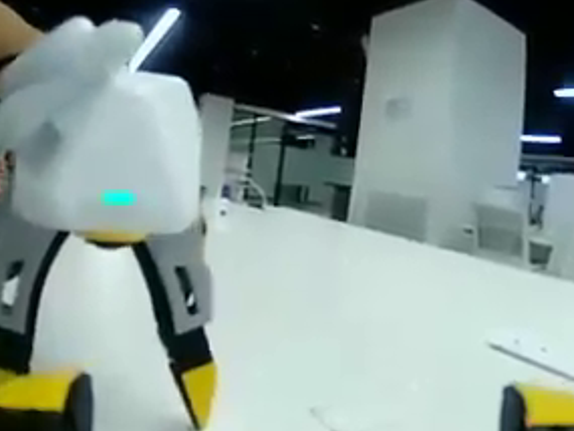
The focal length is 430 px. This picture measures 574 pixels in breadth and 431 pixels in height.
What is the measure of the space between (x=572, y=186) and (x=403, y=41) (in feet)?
5.58

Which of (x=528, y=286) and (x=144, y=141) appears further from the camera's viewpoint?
(x=528, y=286)

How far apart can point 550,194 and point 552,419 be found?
249.6 cm

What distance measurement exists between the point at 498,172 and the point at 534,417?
319.7cm

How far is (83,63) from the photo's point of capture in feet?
0.38

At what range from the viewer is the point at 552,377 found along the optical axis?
32.8 cm

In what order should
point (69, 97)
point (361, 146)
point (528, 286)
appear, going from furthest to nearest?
point (361, 146)
point (528, 286)
point (69, 97)

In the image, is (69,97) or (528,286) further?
(528,286)

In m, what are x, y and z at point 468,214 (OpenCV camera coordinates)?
(1.237, 0.009, 2.711)

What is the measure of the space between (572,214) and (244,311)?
7.439 feet

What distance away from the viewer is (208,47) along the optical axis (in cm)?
448.5

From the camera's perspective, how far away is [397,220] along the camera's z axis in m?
2.61

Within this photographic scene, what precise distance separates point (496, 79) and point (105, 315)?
3.21 m

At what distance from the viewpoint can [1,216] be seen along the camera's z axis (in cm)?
15.9

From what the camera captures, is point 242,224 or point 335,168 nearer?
point 242,224

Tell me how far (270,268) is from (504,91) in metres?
2.97

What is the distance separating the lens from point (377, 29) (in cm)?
326.9

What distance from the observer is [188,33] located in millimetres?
4135

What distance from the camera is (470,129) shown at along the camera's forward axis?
2683 mm

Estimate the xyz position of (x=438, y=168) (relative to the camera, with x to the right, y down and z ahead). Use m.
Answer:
(0.970, -0.293, 2.583)

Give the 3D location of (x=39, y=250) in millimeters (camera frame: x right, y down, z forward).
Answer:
(-113, 18, 170)

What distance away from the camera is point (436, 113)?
264.4cm

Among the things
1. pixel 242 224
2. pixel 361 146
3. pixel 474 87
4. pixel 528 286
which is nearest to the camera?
pixel 528 286
